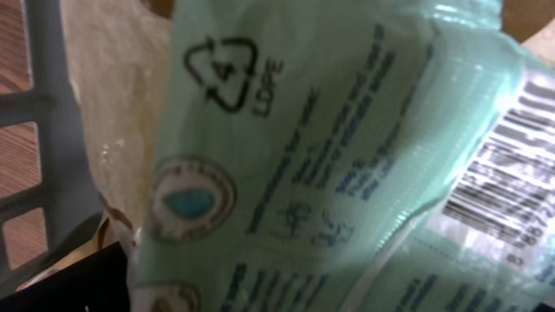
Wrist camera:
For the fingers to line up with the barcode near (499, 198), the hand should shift 0.035 m to the right.
